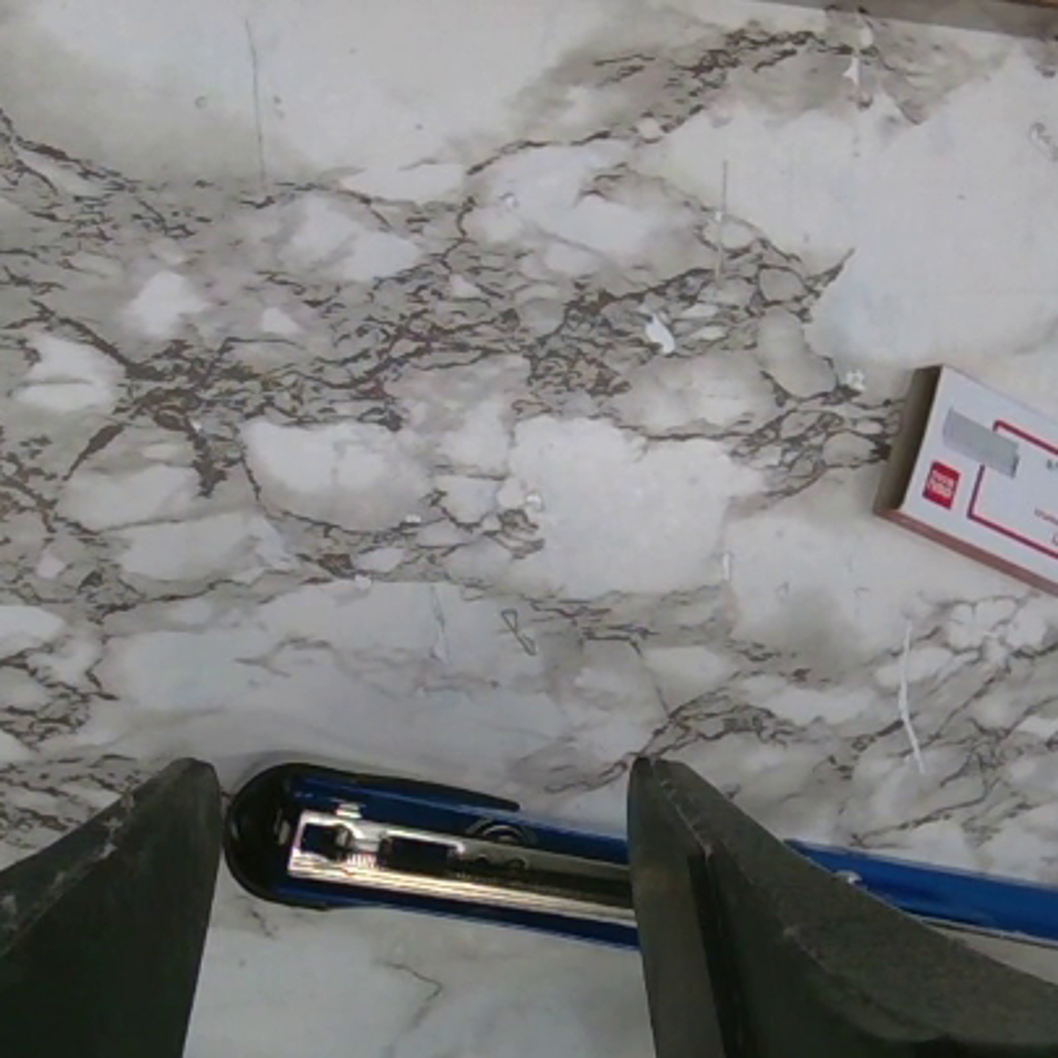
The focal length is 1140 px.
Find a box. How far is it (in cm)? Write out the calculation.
Location: (999, 484)
Endpoints: (973, 558), (1039, 413)
Size in pixels = sqrt((1039 - 973)^2 + (558 - 413)^2) = 159 px
Physical size: about 4.2 cm
Distance from the camera = focal length * physical size / size in pixels = 1140 * 4.2 / 159 = 30.1 cm
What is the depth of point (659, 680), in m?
0.271
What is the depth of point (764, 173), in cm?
27.1
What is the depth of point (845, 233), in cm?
27.9
